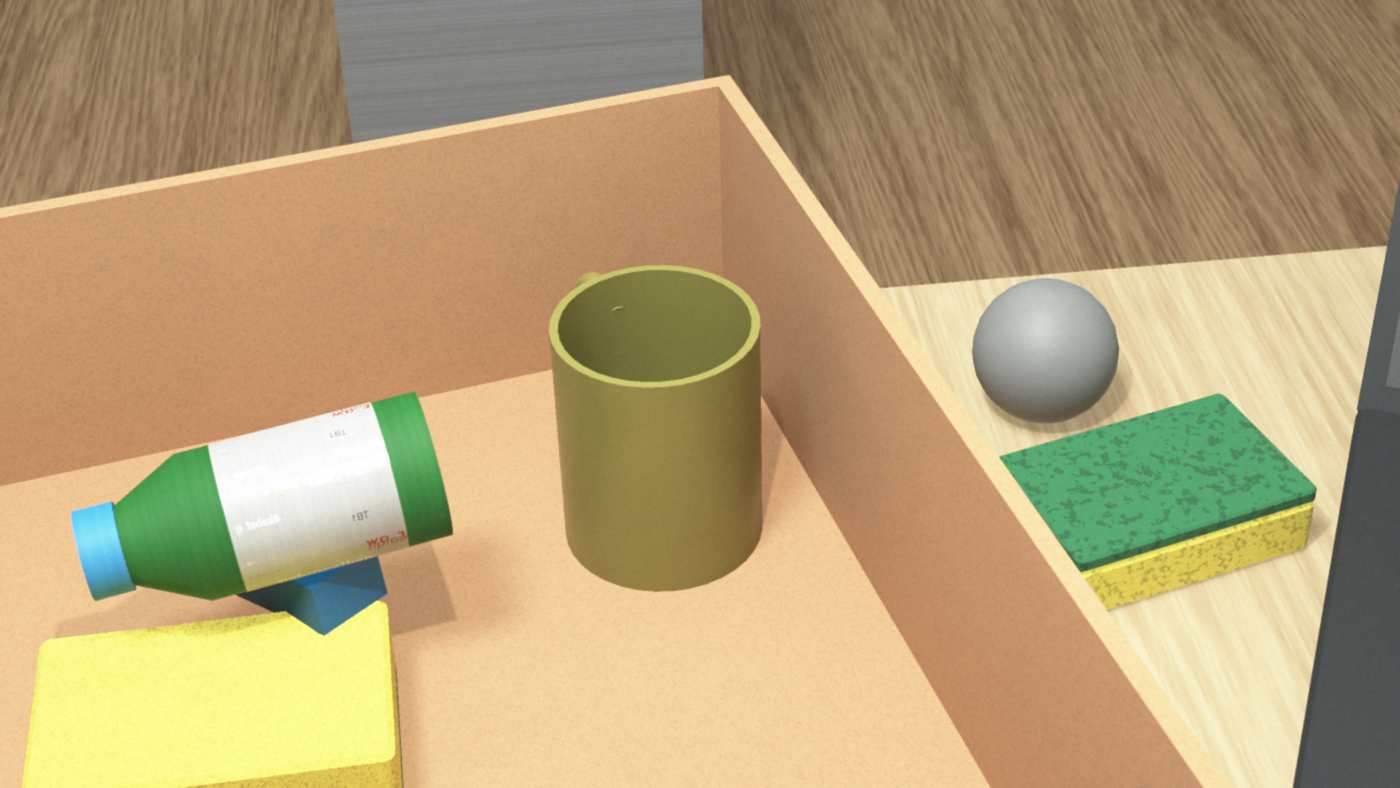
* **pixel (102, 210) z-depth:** 0.793 metres.
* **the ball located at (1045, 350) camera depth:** 0.829 metres.
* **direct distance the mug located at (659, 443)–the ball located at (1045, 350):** 0.169 metres.
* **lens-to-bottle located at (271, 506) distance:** 0.693 metres.
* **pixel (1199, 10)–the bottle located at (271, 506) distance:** 2.012 metres.
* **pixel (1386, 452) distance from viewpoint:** 0.828 metres.
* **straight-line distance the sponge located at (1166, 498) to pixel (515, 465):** 0.247 metres.
